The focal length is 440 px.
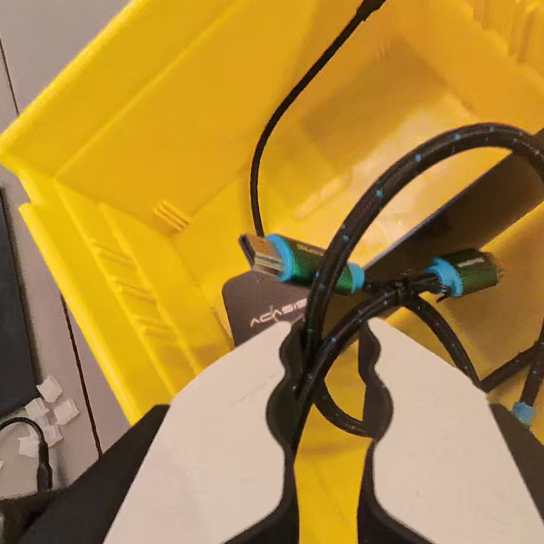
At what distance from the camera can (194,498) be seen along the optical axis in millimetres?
69

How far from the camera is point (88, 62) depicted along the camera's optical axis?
218mm

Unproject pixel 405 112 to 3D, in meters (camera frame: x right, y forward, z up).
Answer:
(0.078, 0.265, 0.085)

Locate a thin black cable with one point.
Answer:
(306, 80)

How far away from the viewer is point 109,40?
0.710 feet

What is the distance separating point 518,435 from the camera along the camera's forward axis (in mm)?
75

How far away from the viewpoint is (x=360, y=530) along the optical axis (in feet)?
0.23

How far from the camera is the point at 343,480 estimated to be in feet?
0.70

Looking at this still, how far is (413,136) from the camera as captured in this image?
0.850ft

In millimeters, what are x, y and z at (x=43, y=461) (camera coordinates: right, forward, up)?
(-152, 301, -131)

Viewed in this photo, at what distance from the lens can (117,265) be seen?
23.2cm

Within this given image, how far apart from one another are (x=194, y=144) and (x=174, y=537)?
229 mm

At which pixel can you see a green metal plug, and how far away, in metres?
[468, 272], 0.157 metres

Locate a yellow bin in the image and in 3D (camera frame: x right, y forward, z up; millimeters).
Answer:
(146,109), at (-56, 239, 71)
